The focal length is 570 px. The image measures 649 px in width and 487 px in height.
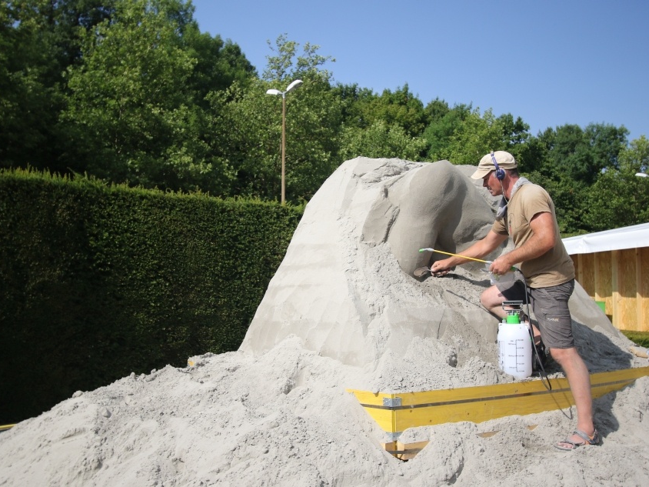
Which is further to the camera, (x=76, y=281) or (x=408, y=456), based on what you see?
(x=76, y=281)

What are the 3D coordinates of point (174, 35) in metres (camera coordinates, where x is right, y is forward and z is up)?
(-6.39, 24.54, 8.88)

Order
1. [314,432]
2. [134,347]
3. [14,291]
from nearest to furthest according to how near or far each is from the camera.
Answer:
[314,432], [14,291], [134,347]

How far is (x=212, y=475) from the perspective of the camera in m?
3.05

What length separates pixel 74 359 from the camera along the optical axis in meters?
6.74

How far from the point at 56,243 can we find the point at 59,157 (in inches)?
460

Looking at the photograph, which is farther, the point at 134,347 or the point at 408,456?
the point at 134,347

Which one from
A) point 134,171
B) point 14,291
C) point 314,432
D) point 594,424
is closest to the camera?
point 314,432

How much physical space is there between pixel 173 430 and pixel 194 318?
14.7 feet

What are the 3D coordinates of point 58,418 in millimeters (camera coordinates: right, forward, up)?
(-1776, 3837, -1169)

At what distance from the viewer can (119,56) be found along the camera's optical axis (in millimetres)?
16597

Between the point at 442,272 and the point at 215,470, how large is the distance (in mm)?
2450

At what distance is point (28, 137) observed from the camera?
1563 centimetres

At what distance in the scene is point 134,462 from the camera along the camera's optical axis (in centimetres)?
324

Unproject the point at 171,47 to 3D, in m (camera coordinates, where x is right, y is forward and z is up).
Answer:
(-5.69, 21.31, 7.28)

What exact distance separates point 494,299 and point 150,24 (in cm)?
1624

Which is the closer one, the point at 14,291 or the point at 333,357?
the point at 333,357

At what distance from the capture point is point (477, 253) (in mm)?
4578

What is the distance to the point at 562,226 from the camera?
101ft

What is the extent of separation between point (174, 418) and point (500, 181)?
2790 millimetres

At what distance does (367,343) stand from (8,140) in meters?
15.0

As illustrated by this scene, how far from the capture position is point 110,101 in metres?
15.9

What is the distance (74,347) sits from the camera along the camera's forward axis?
6728 millimetres
